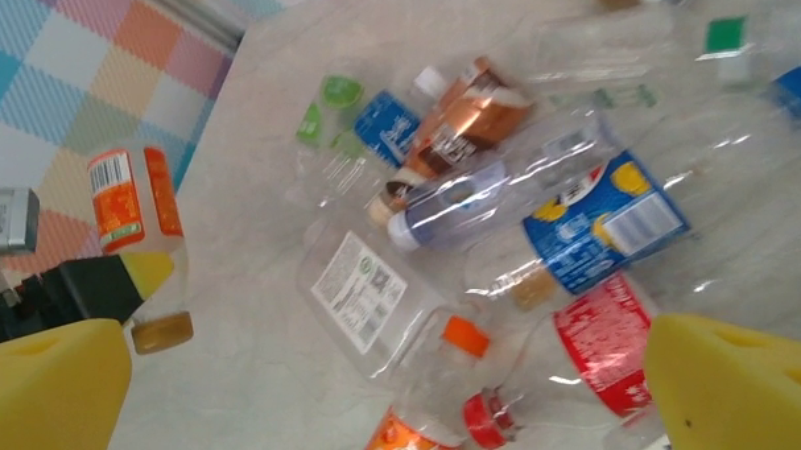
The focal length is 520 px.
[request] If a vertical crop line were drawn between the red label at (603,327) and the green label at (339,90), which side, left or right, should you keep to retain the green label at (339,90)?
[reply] left
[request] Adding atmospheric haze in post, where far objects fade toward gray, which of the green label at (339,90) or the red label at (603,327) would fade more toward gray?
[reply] the green label
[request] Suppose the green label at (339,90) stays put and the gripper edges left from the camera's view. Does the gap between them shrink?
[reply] yes
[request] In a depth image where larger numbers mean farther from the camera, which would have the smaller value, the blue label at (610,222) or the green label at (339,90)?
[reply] the blue label
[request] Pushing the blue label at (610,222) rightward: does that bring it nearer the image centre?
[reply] no
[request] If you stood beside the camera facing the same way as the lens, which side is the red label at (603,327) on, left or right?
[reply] right
